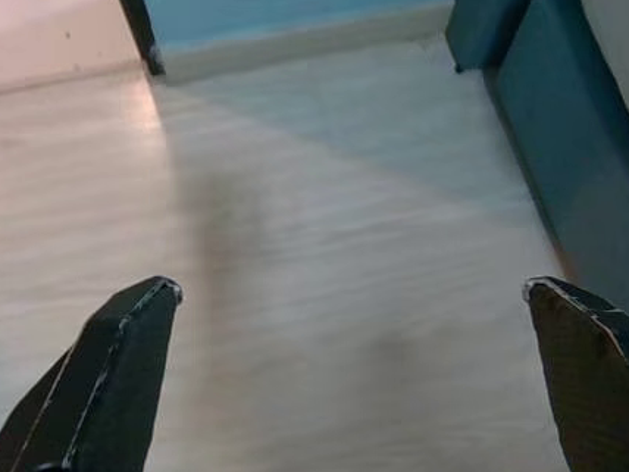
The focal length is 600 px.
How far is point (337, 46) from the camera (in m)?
0.862
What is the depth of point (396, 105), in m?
0.877
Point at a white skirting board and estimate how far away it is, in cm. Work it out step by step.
Pixel: (213, 58)
Opposite edges: (164, 67), (449, 16)
Apparent span = sqrt((449 - 164)^2 + (67 - 16)^2) = 290 px
Physical span ≈ 41.1 cm
Distance from the camera = focal length * physical span / apparent span = 600 * 41.1 / 290 = 85.0 cm
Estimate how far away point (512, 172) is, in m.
0.834
